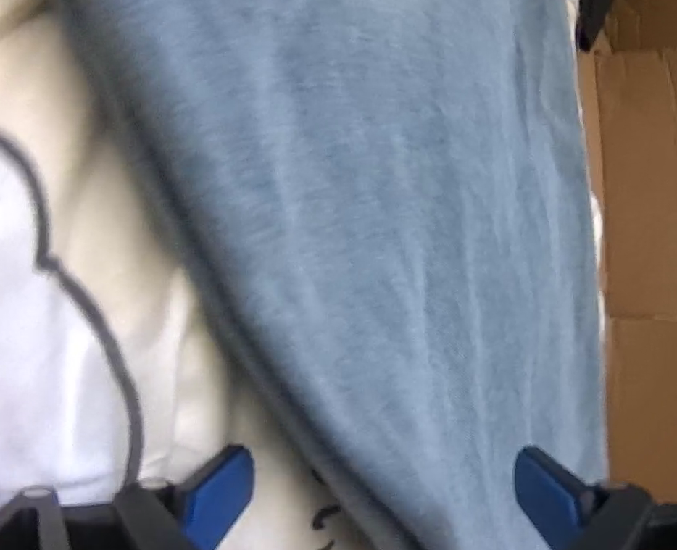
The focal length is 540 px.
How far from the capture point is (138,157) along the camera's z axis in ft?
0.422

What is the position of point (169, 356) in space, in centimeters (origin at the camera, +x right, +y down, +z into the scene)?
(-4.5, 2.1, 13.7)

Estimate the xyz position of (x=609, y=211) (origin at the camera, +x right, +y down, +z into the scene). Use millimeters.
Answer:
(304, -77, 556)

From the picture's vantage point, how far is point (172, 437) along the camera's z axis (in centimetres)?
13.7

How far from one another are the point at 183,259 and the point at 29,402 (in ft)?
0.178

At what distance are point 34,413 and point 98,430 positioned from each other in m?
0.018

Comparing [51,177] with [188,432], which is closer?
[51,177]

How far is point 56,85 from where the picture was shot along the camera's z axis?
0.113m

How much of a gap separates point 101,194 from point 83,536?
3.11 inches

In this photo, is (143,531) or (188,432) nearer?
(143,531)

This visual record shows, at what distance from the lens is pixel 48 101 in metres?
0.112

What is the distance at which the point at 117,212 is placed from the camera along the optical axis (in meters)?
0.127

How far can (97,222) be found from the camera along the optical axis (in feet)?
0.405

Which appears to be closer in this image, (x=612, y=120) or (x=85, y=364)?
(x=85, y=364)

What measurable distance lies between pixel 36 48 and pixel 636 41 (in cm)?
66.7

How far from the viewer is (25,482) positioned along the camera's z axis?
10.4 centimetres

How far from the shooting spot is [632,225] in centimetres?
53.8
